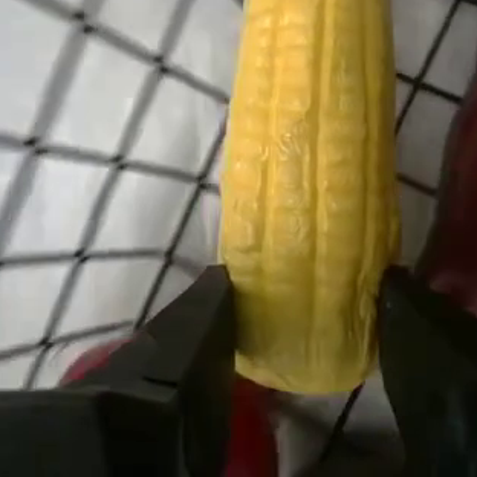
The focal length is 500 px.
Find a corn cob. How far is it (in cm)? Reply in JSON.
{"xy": [312, 156], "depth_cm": 9.4}
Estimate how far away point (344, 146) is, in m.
0.093
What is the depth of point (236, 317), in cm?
9.6
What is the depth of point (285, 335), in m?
0.095
